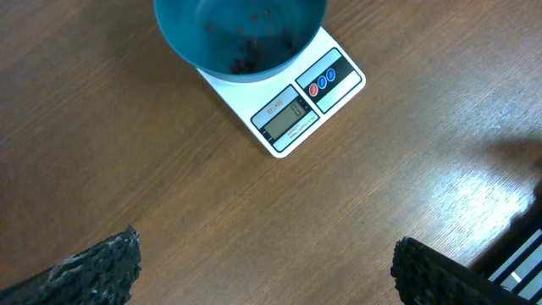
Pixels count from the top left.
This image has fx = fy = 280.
Question: Looking down the gripper's axis, how far ahead of the tips is the scale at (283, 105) (centimetres)?
Answer: Around 26 cm.

Question: So if I just push forward from here, do I pass within 5 cm of the scale? (yes/no)
Answer: Yes.

